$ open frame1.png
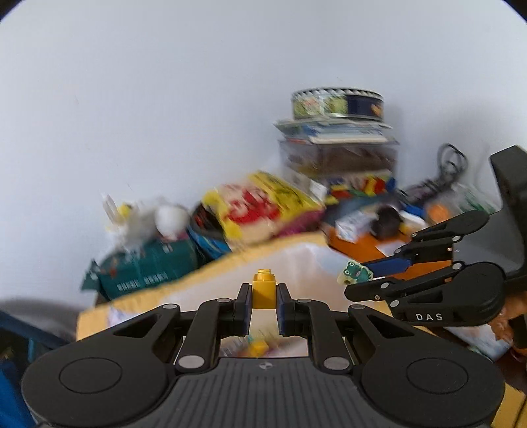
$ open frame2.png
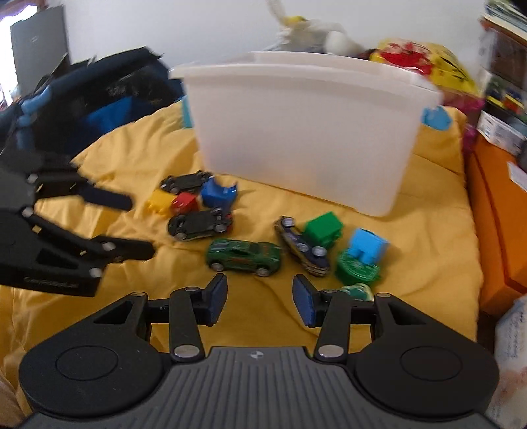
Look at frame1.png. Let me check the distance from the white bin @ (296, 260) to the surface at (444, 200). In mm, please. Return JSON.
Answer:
{"estimate_mm": 365}
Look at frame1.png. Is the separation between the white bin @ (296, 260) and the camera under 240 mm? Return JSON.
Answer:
{"estimate": false}
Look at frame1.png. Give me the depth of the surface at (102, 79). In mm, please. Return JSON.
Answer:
{"estimate_mm": 463}
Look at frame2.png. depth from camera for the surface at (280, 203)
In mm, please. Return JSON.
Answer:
{"estimate_mm": 260}
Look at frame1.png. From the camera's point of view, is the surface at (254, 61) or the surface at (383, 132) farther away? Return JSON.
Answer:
{"estimate": "surface at (254, 61)"}
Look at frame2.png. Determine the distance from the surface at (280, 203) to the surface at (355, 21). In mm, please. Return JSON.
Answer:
{"estimate_mm": 636}
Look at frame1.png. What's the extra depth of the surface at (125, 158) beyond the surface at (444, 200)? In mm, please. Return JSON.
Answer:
{"estimate_mm": 148}
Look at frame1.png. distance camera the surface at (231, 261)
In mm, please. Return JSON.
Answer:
{"estimate_mm": 551}
